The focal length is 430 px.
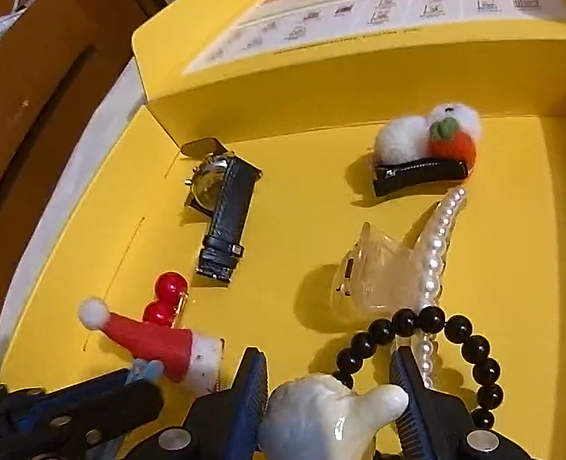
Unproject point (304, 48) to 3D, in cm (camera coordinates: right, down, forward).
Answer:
(1.1, -11.7, 25.9)

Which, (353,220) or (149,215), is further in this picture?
(149,215)

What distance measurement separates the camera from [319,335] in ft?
0.622

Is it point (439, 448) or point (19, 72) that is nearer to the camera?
point (439, 448)

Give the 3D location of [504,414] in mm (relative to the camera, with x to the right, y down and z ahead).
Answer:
(82, 69, 134)

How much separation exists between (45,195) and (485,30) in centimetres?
104.3

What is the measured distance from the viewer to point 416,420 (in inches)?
3.22

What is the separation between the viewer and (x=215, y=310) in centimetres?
22.7

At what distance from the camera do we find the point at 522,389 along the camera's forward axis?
136 mm

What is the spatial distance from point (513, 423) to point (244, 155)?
239mm

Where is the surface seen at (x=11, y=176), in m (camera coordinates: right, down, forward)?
(-0.651, -0.134, 0.871)

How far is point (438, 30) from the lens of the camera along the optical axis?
21.4 cm

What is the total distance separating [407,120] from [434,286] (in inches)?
3.61

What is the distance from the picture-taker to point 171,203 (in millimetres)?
306

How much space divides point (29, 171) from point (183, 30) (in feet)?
2.593

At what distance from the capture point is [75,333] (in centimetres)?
25.7

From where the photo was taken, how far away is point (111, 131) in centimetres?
41.1

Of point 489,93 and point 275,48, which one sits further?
point 275,48

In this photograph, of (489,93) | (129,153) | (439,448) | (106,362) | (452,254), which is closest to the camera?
(439,448)

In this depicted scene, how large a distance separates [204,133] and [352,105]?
4.76 inches

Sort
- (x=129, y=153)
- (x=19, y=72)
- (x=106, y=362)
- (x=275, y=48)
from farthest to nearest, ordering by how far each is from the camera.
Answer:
(x=19, y=72)
(x=129, y=153)
(x=275, y=48)
(x=106, y=362)

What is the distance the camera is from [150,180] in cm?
32.0
